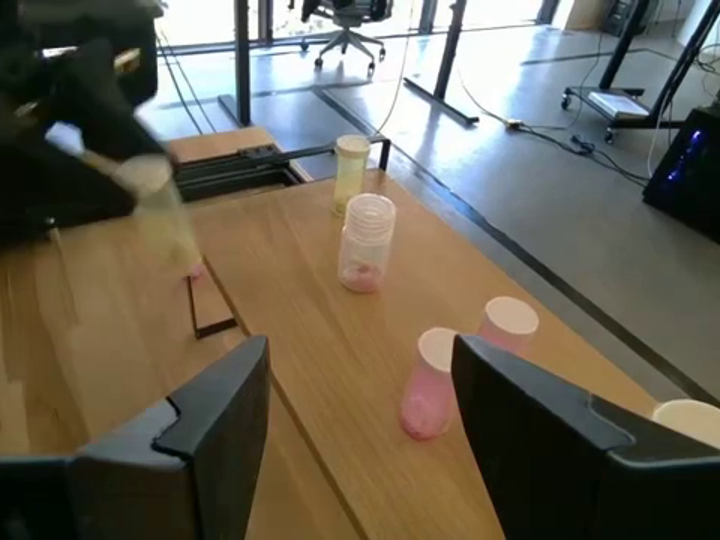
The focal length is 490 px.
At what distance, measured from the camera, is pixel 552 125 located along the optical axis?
3.191m

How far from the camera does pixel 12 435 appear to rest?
0.370 meters

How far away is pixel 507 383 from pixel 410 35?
447.0cm

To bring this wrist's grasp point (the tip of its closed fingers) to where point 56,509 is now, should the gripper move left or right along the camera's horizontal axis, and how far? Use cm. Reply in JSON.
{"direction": "left", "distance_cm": 2.4}

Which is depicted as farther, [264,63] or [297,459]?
[264,63]

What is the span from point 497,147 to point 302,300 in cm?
278.5

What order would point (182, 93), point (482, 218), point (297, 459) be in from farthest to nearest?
point (182, 93)
point (482, 218)
point (297, 459)

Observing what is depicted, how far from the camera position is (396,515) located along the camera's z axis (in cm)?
22.7

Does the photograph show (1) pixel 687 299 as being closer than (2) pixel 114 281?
No

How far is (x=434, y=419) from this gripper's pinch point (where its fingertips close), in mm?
160

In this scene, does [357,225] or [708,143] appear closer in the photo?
[357,225]

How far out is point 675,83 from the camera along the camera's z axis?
9.844 ft

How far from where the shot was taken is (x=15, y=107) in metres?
0.211

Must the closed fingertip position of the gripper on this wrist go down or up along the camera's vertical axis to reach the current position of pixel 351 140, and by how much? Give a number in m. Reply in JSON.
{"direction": "up", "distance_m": 0.120}

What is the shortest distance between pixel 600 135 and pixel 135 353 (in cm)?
332.8

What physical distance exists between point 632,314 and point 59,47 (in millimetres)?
2072

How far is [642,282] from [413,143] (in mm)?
1381

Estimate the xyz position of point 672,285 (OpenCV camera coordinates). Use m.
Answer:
(1.285, 0.066, 2.084)

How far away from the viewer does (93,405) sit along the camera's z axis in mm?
401

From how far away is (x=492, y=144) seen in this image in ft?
9.554

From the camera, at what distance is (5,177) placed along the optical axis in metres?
0.206

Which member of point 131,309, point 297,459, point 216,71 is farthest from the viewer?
point 216,71

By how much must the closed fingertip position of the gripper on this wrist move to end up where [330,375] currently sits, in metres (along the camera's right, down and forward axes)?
(-0.020, 0.043, 0.173)

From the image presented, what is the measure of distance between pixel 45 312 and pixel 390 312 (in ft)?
1.212

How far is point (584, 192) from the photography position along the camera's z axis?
2.593 metres

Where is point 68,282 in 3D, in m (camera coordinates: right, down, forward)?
(-0.320, 0.014, 0.506)

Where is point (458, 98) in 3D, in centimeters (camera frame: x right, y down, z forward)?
(66.4, -117.0, 335.8)
